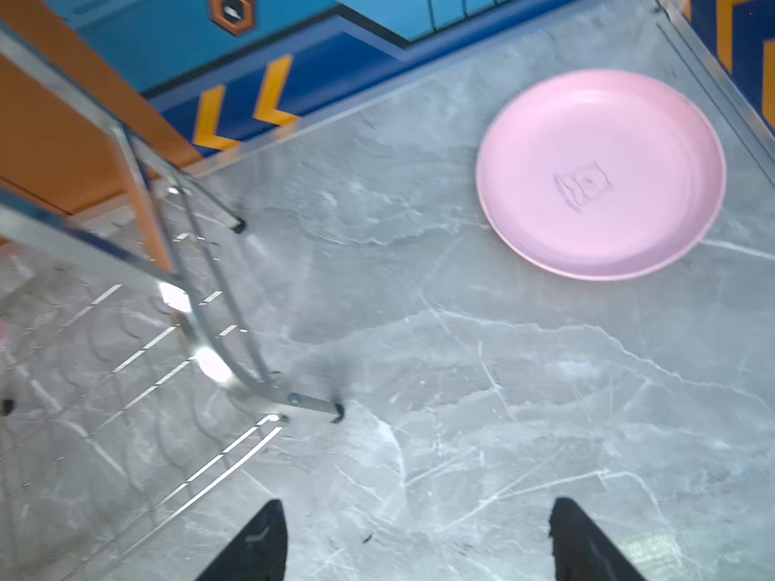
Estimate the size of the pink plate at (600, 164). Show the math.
True span ≈ 18.9 cm
Edges: (601, 69), (601, 279)
Span in pixels = 279 - 69 = 210 px
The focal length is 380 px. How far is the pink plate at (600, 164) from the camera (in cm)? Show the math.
Distance from the camera = focal length × true span / span in pixels = 380 × 18.9 / 210 = 34.2 cm
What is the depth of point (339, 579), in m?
0.295
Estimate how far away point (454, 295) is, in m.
0.345
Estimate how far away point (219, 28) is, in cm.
36.8
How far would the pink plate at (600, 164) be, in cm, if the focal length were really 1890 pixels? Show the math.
Distance from the camera = focal length × true span / span in pixels = 1890 × 18.9 / 210 = 170.1 cm
